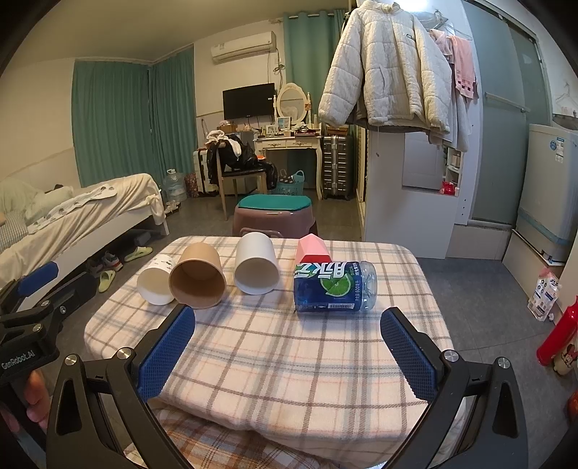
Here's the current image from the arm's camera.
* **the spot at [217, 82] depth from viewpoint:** 239.7 centimetres
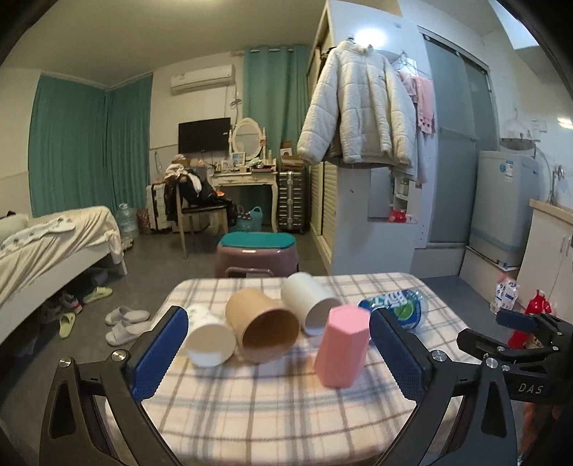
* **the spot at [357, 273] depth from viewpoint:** 142.0 centimetres
